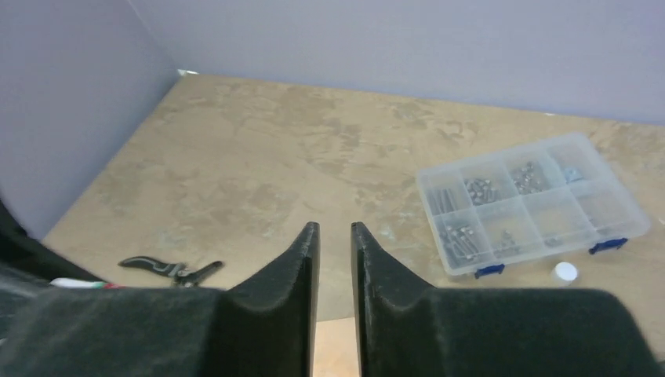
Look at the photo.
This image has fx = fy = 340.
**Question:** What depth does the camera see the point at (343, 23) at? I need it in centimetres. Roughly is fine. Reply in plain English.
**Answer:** 50 cm or so.

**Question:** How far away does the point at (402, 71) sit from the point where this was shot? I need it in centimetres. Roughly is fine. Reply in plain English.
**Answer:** Looks like 52 cm.

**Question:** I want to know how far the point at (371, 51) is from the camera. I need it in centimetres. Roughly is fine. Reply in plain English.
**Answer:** It's roughly 52 cm from the lens.

